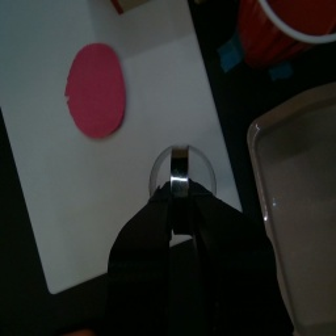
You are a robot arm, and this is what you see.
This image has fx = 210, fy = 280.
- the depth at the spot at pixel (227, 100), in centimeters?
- Approximately 25.1 cm.
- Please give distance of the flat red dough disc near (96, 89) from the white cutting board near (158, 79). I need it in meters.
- Approximately 0.081 m.
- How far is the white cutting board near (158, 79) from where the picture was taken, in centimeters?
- Approximately 25.7 cm.
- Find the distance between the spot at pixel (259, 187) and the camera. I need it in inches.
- Approximately 9.7 in.
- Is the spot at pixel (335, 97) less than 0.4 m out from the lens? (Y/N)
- Y.
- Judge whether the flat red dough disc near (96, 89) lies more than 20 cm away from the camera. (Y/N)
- Y.
